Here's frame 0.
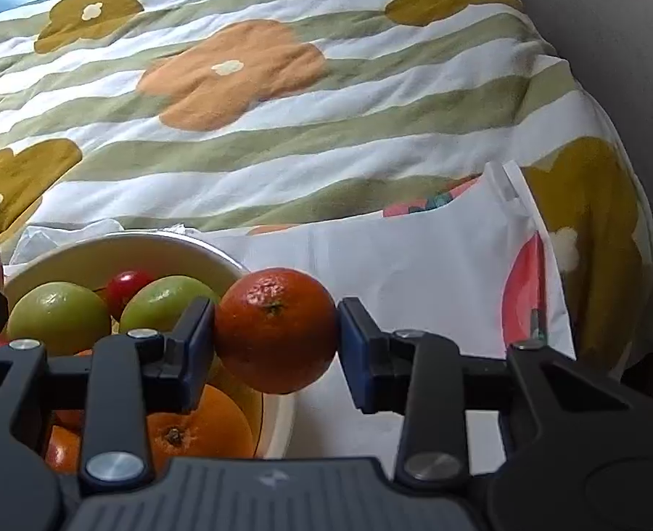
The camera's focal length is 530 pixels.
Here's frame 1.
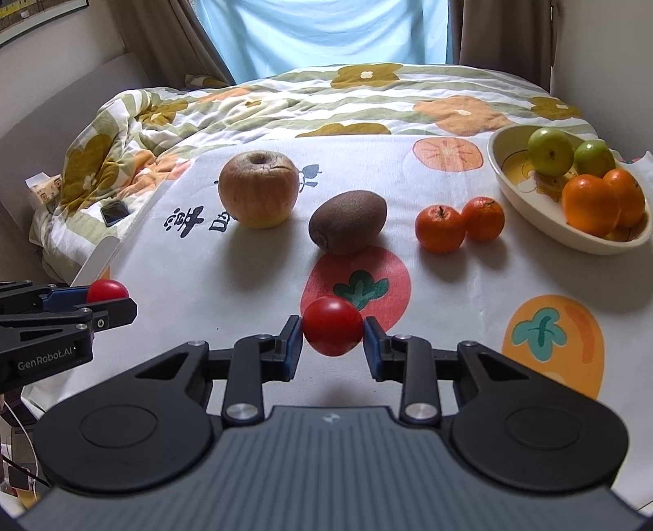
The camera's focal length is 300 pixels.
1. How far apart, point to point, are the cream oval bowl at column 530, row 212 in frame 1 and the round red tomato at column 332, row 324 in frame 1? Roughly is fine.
around 0.19m
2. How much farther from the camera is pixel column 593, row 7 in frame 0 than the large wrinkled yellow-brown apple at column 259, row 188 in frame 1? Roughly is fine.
0.55m
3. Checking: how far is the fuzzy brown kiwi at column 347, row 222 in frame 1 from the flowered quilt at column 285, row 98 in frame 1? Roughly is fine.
around 0.96m
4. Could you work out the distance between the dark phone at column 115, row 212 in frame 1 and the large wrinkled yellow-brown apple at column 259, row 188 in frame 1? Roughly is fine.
around 0.75m
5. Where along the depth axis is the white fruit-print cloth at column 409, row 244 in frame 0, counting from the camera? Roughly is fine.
around 0.31m
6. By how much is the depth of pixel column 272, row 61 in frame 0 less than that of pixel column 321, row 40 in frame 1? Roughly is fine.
0.53m
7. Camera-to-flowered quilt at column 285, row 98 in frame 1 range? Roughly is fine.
around 1.00m
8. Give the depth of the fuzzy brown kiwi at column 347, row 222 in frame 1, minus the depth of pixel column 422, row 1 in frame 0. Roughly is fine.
-0.60m
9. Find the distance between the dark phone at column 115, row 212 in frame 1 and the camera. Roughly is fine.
around 0.72m
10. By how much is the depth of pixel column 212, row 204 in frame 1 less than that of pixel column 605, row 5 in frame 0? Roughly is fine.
0.43m
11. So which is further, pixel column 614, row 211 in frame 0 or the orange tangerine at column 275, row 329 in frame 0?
pixel column 614, row 211 in frame 0
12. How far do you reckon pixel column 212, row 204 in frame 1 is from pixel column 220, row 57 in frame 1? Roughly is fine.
around 1.55m
